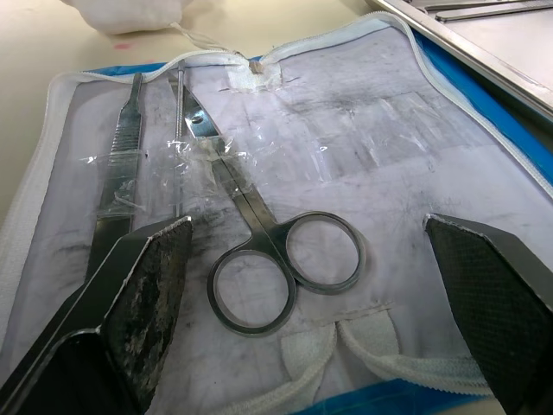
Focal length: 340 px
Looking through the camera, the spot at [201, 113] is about 14.2 cm away.
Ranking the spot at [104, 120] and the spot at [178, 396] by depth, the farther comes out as the spot at [104, 120].
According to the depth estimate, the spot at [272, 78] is 16.1 cm from the camera.
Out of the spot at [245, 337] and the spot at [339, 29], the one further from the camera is the spot at [339, 29].
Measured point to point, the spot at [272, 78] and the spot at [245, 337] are 12.1 cm apart.
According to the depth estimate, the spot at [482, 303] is 7.2 cm from the camera.
